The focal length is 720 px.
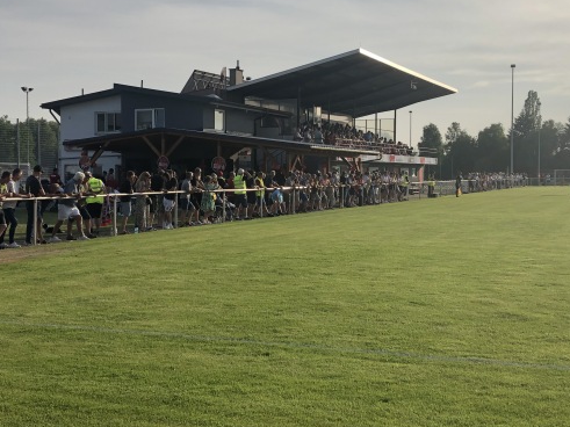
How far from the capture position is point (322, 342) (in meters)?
6.79

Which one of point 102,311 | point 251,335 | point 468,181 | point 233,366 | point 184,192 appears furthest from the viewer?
point 468,181

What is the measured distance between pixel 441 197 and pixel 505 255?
1472 inches

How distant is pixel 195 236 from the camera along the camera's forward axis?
60.2 feet

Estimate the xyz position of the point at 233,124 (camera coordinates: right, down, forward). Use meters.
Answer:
(-2.96, -5.16, 41.66)

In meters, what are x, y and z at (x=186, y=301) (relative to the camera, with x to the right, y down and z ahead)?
(-1.23, 1.09, 9.00)

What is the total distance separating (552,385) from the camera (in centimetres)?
546

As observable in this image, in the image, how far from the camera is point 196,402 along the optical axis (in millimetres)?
5105

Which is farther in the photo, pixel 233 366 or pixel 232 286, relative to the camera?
pixel 232 286

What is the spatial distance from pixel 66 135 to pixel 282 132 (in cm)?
1277

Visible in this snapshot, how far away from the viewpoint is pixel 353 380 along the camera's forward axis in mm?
5596

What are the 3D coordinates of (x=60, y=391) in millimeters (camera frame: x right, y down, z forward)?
(-1644, 1307, 5331)

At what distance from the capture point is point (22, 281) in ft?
35.5

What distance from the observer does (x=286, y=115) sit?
4458cm

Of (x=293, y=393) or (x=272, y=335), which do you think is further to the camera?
(x=272, y=335)

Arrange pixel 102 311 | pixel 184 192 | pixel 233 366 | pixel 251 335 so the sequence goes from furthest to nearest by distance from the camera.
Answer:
pixel 184 192 → pixel 102 311 → pixel 251 335 → pixel 233 366

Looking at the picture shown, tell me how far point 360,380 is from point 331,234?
42.4ft

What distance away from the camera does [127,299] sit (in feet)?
30.0

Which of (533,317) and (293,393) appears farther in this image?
(533,317)

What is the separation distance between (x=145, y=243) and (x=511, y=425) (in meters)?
12.8

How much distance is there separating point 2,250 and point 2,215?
76 cm

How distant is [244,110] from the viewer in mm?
42322

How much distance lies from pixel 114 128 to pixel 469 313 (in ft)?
116
